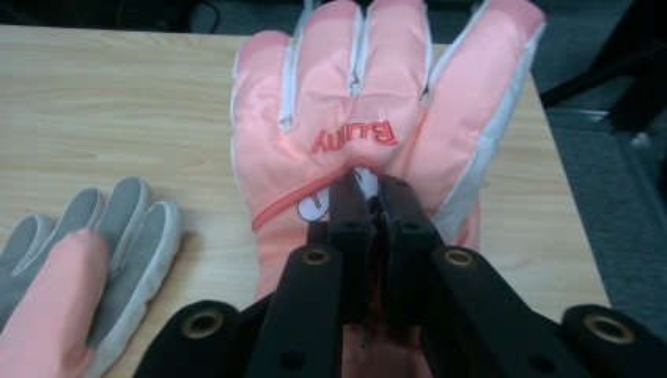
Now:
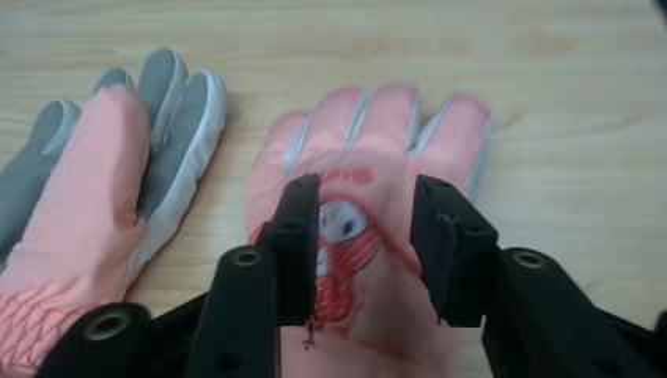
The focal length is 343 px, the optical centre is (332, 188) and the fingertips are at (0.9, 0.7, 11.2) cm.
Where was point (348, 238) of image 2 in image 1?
out of view
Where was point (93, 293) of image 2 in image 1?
out of view
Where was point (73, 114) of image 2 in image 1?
[46, 230]
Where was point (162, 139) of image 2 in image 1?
[121, 264]
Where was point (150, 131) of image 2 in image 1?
[109, 261]
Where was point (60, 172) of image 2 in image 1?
[21, 310]
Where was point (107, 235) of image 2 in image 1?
[53, 375]
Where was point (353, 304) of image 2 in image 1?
out of view
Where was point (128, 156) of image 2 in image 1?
[83, 298]
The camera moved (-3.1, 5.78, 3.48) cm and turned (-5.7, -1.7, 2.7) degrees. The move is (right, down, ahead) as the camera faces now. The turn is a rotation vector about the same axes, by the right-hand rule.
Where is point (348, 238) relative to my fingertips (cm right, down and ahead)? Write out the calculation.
Match in image 1: out of view, so can't triangulate
Estimated depth ≈ 13.0 cm
Right of the camera = (x - centre x) · depth / focal length = (348 - 332) · 13.0 / 343 = 0.6 cm
Down from the camera = (y - centre y) · depth / focal length = (238 - 188) · 13.0 / 343 = 1.9 cm
From the fingertips = (right, down, depth) - fingertips = (0.6, 1.9, 13.0) - (0.9, 0.7, 11.2) = (-0.3, 1.2, 1.8) cm
Between the fingers? maybe
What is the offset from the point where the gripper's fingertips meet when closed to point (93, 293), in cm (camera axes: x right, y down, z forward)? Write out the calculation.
Match in image 1: out of view, so can't triangulate
Estimated depth ≈ 13.4 cm
Right of the camera ≈ -9.5 cm
Down from the camera ≈ 4.2 cm
From the fingertips = (right, down, depth) - fingertips = (-9.5, 4.2, 13.4) - (0.9, 0.7, 11.2) = (-10.4, 3.5, 2.2) cm
Between the fingers? no
